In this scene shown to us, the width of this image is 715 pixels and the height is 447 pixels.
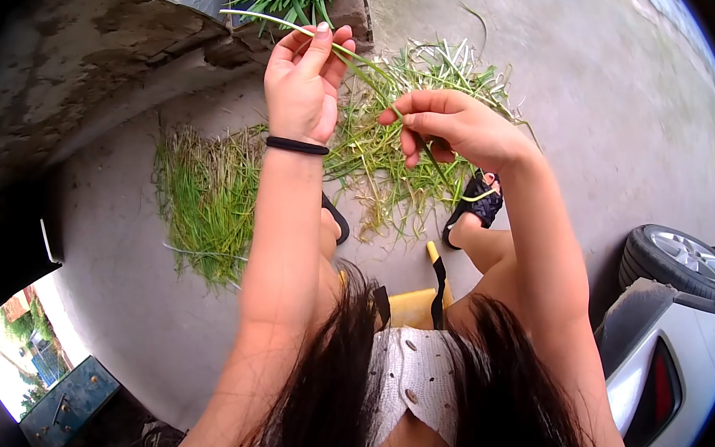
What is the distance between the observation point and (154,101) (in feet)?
2.143

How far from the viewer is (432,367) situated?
253mm

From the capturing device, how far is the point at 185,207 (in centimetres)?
82.3

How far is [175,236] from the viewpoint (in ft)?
2.963

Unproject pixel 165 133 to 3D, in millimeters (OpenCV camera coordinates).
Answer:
(-756, -364, 798)

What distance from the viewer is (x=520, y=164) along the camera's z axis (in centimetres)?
19.2

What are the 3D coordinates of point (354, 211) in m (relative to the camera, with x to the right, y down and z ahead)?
(-0.010, -0.036, 0.774)

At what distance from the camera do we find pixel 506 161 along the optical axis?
0.642ft

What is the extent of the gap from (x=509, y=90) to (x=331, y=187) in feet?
2.007

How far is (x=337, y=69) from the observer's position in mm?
222

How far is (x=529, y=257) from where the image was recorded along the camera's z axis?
22.3 centimetres

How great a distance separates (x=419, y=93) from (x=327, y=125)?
0.092 meters

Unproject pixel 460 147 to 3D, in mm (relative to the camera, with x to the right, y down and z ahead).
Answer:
(87, -64, 205)

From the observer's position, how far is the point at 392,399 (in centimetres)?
19.9
